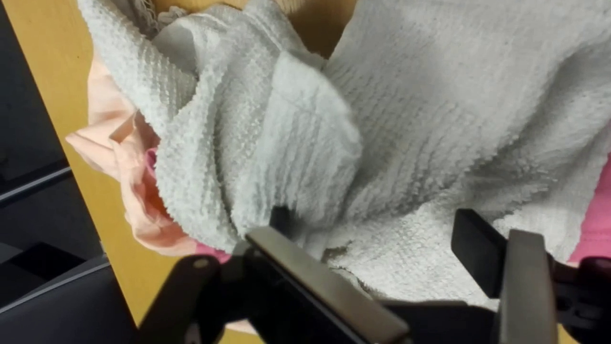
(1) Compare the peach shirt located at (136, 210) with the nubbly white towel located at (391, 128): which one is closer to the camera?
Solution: The nubbly white towel
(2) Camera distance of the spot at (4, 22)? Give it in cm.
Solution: 183.3 centimeters
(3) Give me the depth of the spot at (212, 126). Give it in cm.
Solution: 16.2 centimeters
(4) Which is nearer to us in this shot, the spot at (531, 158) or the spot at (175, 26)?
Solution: The spot at (531, 158)
